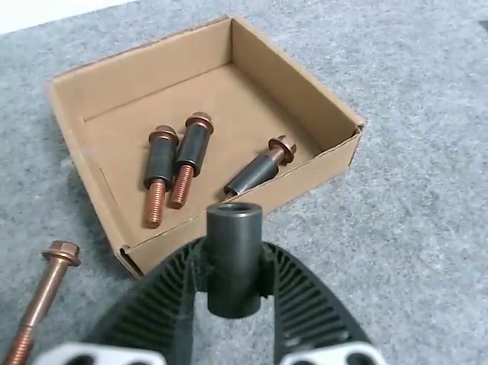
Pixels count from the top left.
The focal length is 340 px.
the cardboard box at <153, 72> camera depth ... 270 mm.
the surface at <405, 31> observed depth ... 334 mm.
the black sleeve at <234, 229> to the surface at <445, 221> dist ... 153 mm.
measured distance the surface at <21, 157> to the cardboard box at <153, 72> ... 114 mm.
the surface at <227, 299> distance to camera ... 113 mm.
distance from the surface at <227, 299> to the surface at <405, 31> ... 327 mm.
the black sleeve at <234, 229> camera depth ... 110 mm.
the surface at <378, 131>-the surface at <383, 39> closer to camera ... The surface at <378, 131>.
